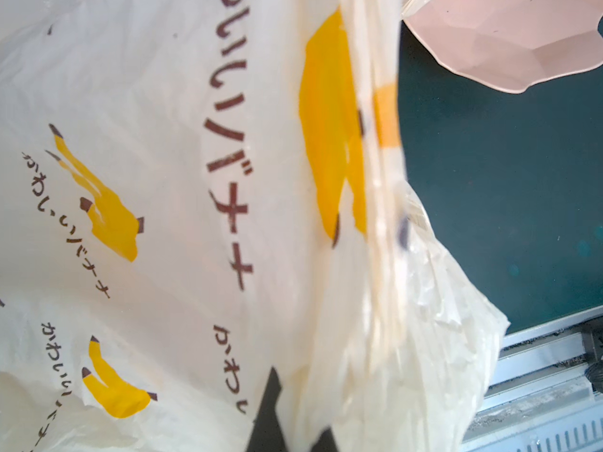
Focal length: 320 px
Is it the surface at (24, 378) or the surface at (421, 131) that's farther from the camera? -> surface at (421, 131)
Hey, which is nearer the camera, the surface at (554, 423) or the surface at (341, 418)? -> surface at (341, 418)
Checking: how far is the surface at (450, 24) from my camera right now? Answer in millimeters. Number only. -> 305
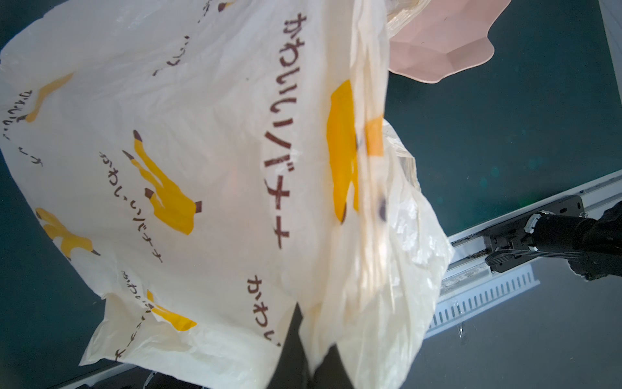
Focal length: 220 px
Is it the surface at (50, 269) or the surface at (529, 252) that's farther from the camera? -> surface at (529, 252)
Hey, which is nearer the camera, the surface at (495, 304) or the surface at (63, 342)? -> surface at (63, 342)
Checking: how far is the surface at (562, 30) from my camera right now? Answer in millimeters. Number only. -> 377
